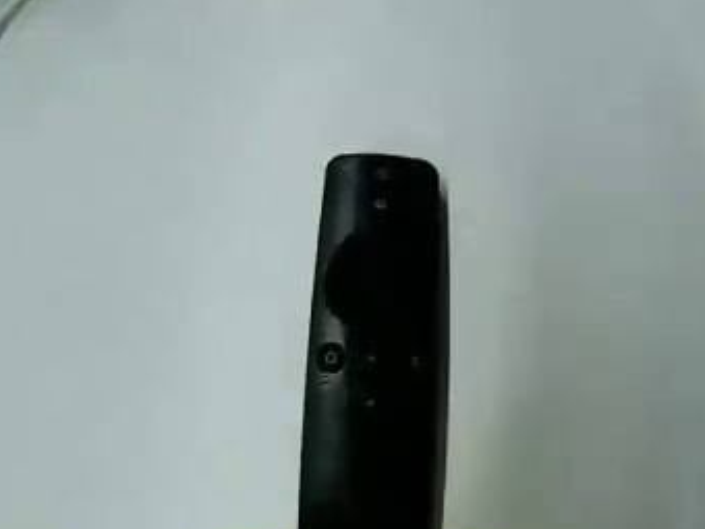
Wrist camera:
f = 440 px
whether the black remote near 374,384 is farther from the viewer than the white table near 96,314 no
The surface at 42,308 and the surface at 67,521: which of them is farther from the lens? the surface at 42,308
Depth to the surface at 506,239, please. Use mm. about 140 mm
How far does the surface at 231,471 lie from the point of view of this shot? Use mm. about 127 mm
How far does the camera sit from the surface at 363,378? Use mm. about 113 mm
